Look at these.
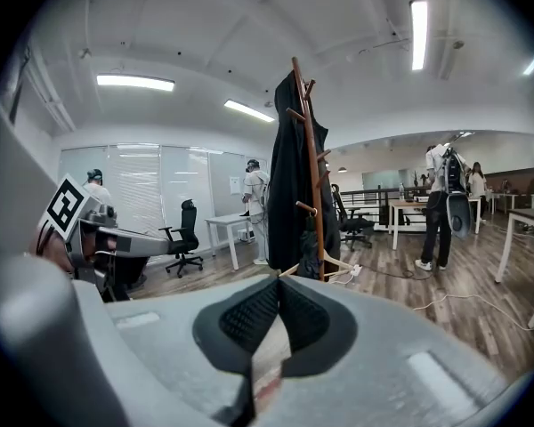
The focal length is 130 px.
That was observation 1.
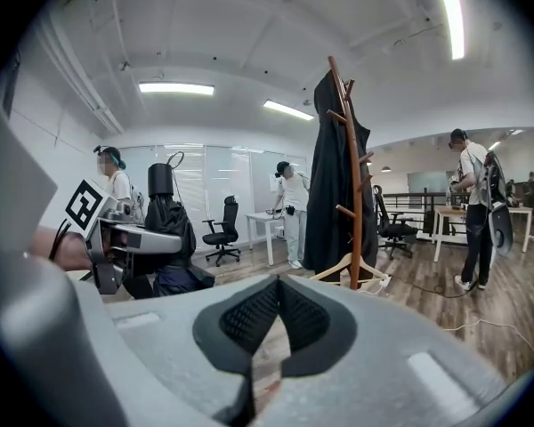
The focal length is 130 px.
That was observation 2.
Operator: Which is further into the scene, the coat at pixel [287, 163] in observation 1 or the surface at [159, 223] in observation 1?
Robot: surface at [159, 223] in observation 1
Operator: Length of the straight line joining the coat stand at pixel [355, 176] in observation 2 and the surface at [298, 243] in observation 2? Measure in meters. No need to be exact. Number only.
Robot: 1.7
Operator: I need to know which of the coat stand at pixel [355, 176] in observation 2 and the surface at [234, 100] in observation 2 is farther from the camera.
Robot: surface at [234, 100] in observation 2
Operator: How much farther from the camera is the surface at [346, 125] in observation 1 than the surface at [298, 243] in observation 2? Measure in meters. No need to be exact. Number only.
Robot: 0.7
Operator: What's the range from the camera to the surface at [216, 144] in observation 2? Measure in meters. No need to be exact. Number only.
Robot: 3.1
